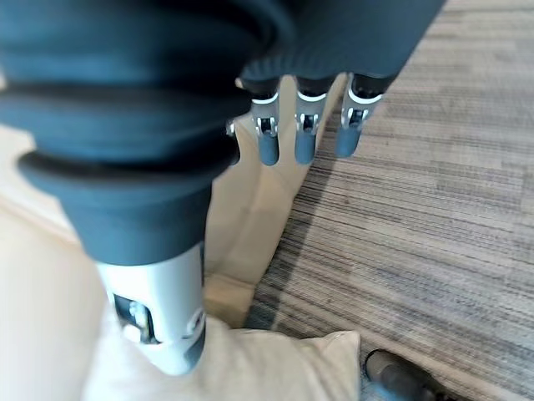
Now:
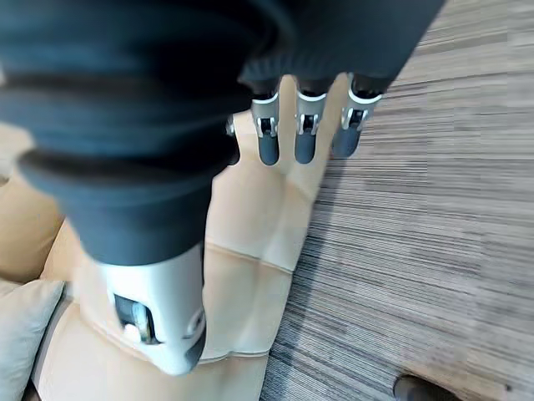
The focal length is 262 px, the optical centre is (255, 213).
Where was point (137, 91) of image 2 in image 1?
on the gripper
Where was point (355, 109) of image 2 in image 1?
on the gripper
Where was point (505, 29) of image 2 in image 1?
out of view
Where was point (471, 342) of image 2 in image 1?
[523, 280]
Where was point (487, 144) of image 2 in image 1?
out of view
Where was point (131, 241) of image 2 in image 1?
on the gripper
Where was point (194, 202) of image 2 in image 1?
on the gripper
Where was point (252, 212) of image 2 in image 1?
hidden
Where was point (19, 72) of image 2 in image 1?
on the gripper
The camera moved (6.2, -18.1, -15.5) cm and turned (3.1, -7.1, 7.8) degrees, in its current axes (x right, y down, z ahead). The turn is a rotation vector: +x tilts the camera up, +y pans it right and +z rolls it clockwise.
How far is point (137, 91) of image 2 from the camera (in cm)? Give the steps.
In image 1: it moves with the camera, so can't triangulate
Depth ≈ 4.5 cm
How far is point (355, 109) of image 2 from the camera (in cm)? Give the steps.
In image 1: it moves with the camera, so can't triangulate
Depth ≈ 13.7 cm
